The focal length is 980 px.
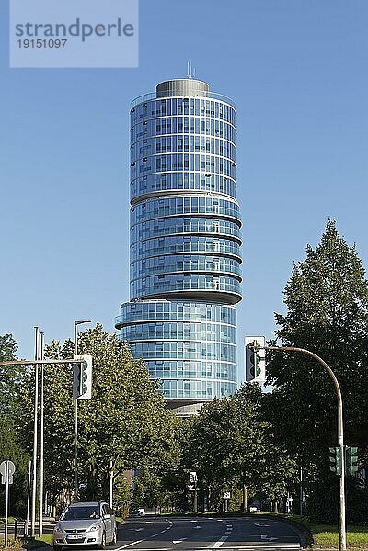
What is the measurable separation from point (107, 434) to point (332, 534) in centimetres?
2236

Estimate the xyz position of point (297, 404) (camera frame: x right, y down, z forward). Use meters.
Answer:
(5.19, 5.90, 44.56)

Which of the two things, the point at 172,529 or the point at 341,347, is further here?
the point at 172,529

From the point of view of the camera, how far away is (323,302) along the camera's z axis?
157 feet

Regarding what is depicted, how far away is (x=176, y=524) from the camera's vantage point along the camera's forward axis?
63219 millimetres

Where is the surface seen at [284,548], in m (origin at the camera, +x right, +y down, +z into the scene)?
(3.38, 9.19, 32.75)

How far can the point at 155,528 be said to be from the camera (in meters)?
54.5

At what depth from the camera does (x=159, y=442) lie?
201 feet

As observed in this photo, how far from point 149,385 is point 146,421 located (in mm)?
8747

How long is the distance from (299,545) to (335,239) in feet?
61.4

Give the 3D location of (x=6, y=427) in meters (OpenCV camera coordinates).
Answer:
(-12.90, 11.09, 71.06)

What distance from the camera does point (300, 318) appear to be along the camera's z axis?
48188 millimetres

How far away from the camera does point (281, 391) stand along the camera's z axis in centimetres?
4606

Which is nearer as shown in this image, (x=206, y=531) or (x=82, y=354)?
(x=206, y=531)

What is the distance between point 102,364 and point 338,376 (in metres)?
18.5

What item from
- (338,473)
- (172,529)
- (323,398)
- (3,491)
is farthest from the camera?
(3,491)

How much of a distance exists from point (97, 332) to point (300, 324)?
1823cm

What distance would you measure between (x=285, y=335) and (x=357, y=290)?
4.24 metres

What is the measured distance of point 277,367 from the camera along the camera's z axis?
4641cm

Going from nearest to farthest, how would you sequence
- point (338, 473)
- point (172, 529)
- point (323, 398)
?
1. point (338, 473)
2. point (323, 398)
3. point (172, 529)

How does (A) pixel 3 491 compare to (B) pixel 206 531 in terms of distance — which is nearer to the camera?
(B) pixel 206 531

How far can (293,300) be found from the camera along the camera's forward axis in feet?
159

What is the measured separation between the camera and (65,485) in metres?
76.1
